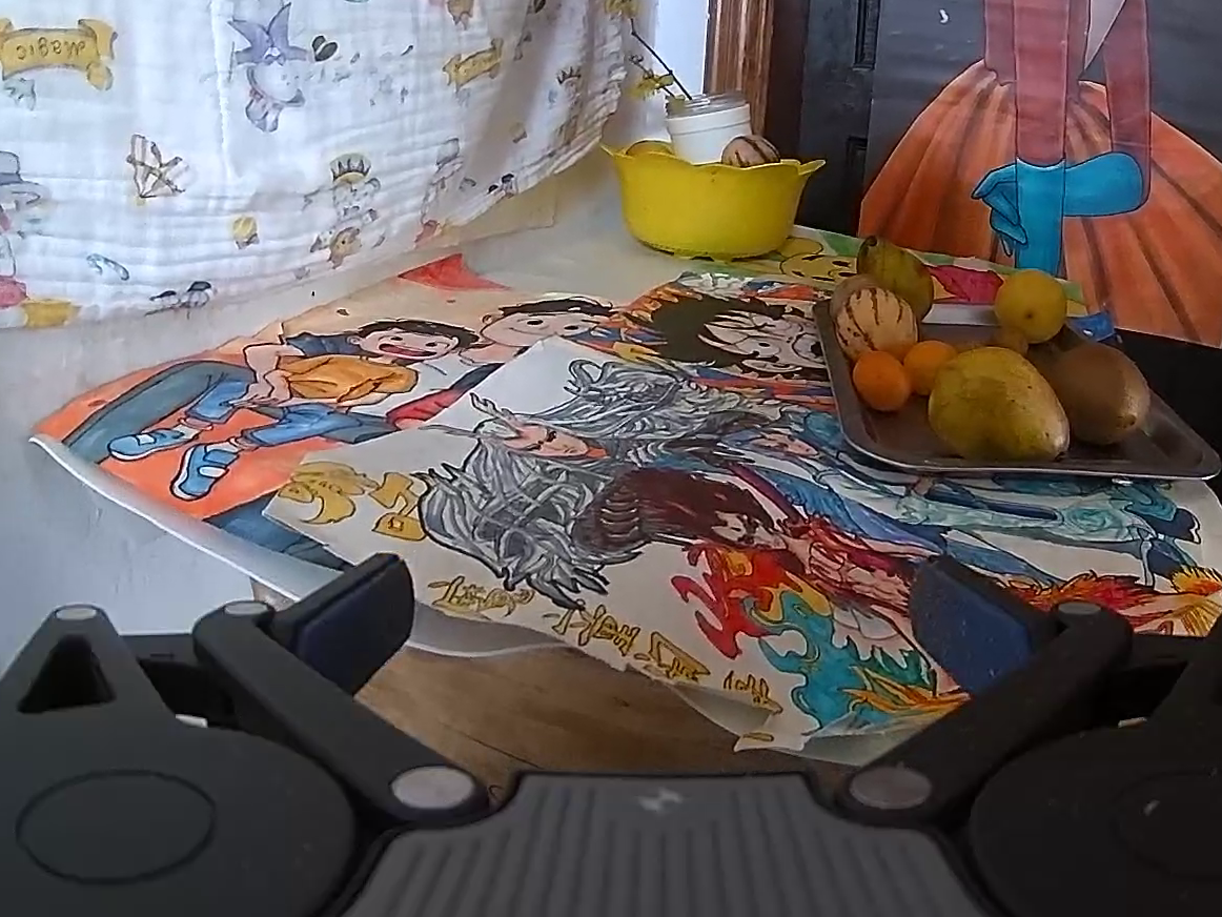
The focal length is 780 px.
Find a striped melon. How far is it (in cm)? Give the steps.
Pixel: (874, 319)
Endpoints: (835, 326), (916, 319)
Size in pixels = √((916 − 835)² + (326 − 319)²) = 81 px
Real size ≈ 5.0 cm
Distance = focal length × real size ÷ size in pixels = 780 × 5.0 ÷ 81 = 48.1 cm
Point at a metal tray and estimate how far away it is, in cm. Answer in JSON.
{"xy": [1166, 447], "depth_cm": 35.1}
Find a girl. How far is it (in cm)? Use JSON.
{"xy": [1025, 162], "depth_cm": 96.7}
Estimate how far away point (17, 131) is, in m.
0.225
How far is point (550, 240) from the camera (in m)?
0.735
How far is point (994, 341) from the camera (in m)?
0.494
